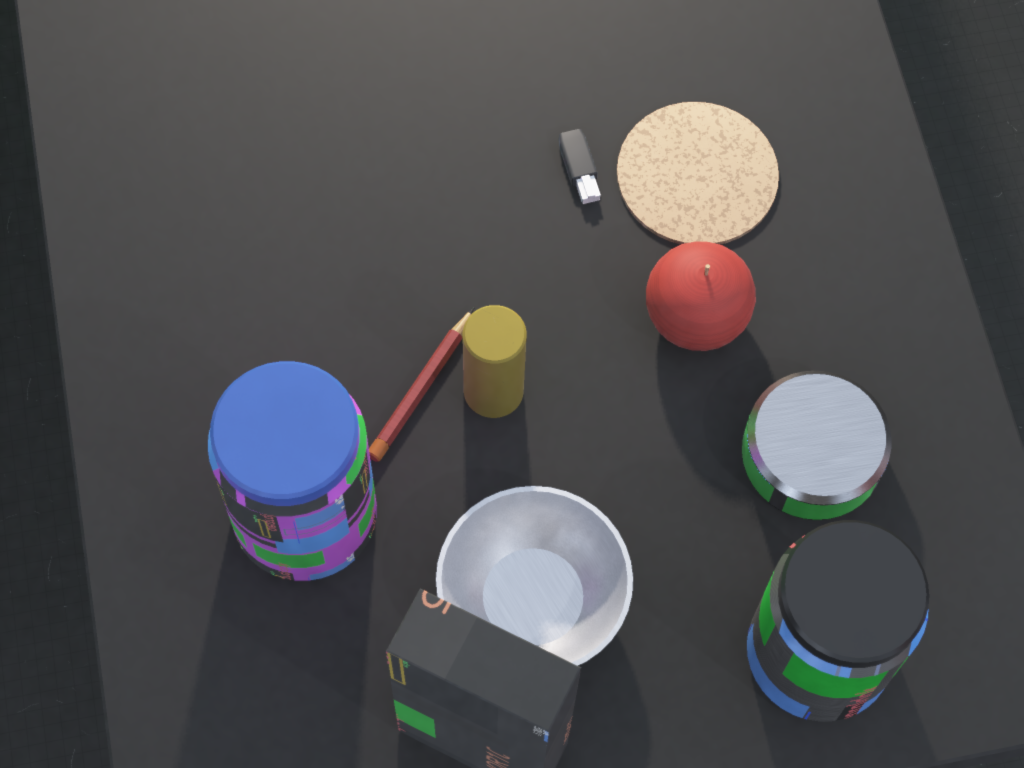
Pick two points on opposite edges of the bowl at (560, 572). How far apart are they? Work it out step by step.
Real size ≈ 10.9 cm
Endpoints: (457, 522), (628, 605)
Size in pixels = √((628 - 457)² + (605 - 522)²) = 190 px
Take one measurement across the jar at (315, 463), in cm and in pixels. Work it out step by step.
Real size ≈ 8.1 cm
Endpoints: (222, 495), (367, 446)
Size in pixels = √((367 - 222)² + (495 - 446)²) = 153 px
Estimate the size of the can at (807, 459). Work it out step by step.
Real size ≈ 8.8 cm
Endpoints: (782, 511), (848, 379)
Size in pixels = √((848 - 782)² + (511 - 379)²) = 148 px
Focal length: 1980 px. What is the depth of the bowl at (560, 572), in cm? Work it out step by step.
Distance from the camera = focal length × real size / size in pixels = 1980 × 10.9 / 190 = 113.6 cm
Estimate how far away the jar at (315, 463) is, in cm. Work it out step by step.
Distance from the camera = focal length × real size / size in pixels = 1980 × 8.1 / 153 = 104.8 cm
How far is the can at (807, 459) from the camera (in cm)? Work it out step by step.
Distance from the camera = focal length × real size / size in pixels = 1980 × 8.8 / 148 = 117.7 cm
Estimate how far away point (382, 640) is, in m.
1.15
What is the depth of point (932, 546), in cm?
117.4
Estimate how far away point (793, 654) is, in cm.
104.4
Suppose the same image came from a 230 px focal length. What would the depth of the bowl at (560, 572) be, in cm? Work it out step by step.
Distance from the camera = focal length × real size / size in pixels = 230 × 10.9 / 190 = 13.2 cm
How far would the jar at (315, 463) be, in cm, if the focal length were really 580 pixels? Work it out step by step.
Distance from the camera = focal length × real size / size in pixels = 580 × 8.1 / 153 = 30.7 cm
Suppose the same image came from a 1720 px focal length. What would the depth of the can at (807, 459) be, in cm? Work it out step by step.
Distance from the camera = focal length × real size / size in pixels = 1720 × 8.8 / 148 = 102.3 cm
